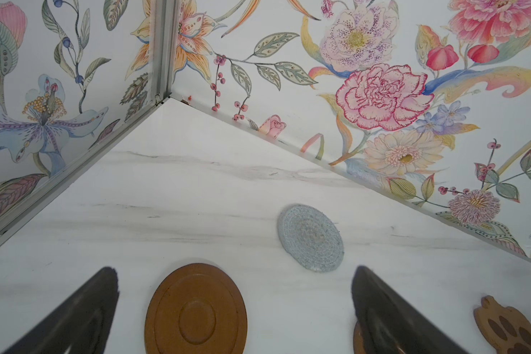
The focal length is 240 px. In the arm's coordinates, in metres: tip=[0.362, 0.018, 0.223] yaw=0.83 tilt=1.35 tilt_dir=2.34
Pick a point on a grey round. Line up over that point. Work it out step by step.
Grey round: at (310, 238)
Spot straight below the gripper: below the picture
Offset right in the picture: about 0.182 m
Offset up in the picture: about 0.160 m
Picture right, in the arm's axes = (cos(yaw), sin(yaw)) = (cos(0.83), sin(0.83)) = (0.675, 0.738)
Picture up, in the arm's axes = (-sin(yaw), cos(yaw)) = (-0.738, 0.675)
Move = offset right * picture right + offset up * picture up = 0.182 * (0.675, 0.738) + 0.160 * (-0.738, 0.675) = (0.005, 0.242) m
Target = tip + move = (0.362, 0.018) + (0.005, 0.242) = (0.367, 0.260) m
Distance to move = sqrt(0.005^2 + 0.242^2) = 0.242 m
Lined up to begin with (within 0.02 m)? 0.242 >= 0.02, so no
